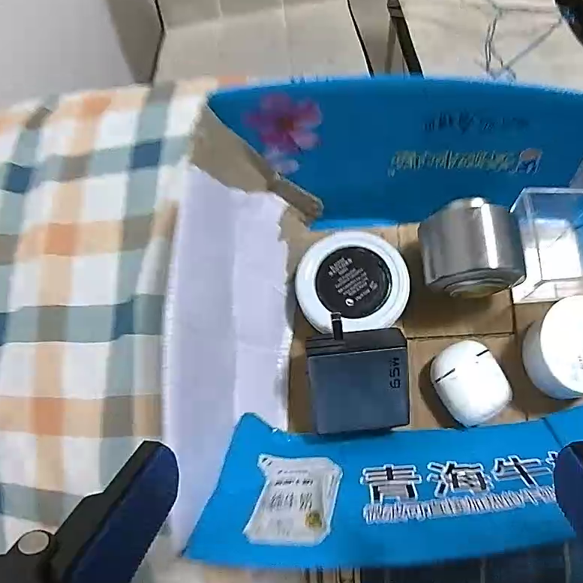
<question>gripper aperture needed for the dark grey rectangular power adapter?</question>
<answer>5.1 cm.</answer>
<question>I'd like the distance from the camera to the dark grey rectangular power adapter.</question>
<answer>23.6 cm.</answer>
